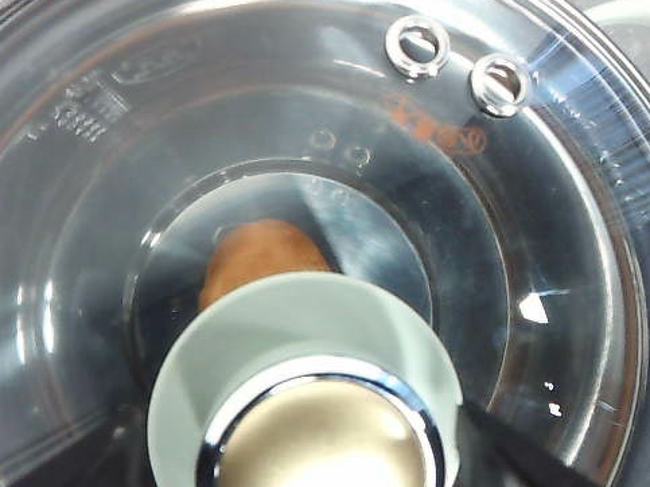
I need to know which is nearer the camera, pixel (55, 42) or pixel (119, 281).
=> pixel (55, 42)
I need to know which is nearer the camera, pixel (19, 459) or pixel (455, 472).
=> pixel (455, 472)
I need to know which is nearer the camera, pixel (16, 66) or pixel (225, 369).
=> pixel (225, 369)
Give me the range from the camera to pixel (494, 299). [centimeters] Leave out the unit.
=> 26.4
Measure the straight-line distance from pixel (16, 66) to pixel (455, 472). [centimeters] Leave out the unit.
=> 14.5
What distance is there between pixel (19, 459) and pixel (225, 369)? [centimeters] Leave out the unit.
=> 12.6
